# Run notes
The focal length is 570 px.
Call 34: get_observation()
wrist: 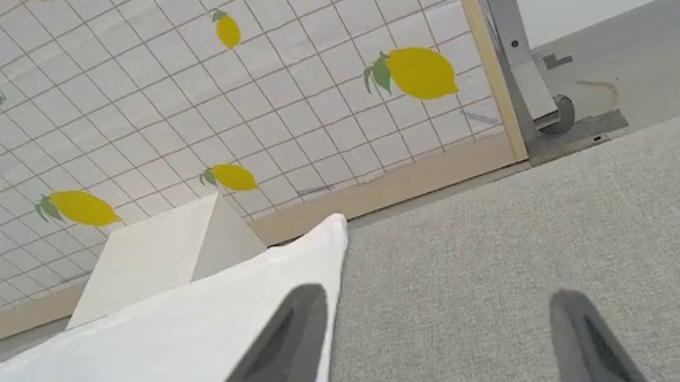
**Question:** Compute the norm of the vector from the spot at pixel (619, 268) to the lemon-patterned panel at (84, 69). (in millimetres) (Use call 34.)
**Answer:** 778

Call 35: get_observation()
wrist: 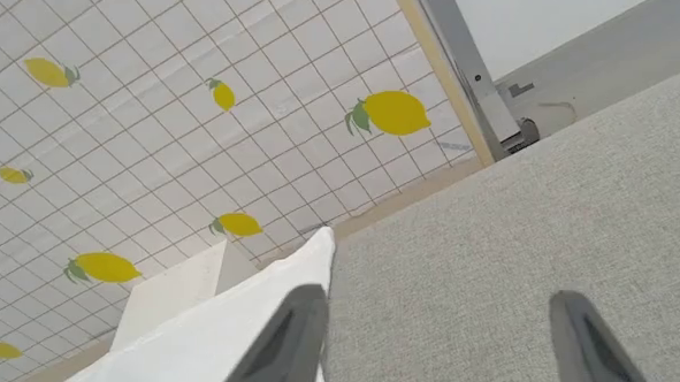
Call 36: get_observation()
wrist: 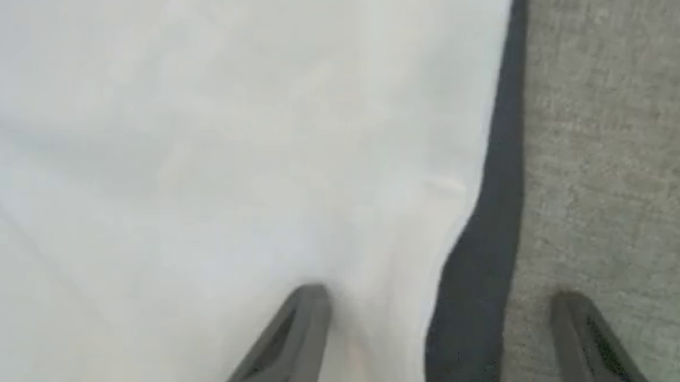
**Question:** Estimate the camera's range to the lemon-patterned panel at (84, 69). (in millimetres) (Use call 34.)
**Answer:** 829

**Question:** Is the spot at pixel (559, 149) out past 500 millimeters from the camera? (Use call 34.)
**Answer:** Yes.

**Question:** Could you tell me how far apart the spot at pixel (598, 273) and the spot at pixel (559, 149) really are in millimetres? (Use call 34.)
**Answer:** 637

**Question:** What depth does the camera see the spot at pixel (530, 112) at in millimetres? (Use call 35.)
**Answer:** 1015

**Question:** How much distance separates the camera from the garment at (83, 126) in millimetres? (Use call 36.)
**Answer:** 133

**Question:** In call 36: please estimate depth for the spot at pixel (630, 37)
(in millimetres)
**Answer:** 94

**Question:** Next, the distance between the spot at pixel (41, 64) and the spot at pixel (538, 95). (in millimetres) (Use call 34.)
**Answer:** 693

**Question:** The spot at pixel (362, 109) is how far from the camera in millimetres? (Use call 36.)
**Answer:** 113

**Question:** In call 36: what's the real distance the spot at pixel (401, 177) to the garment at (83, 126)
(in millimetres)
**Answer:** 73

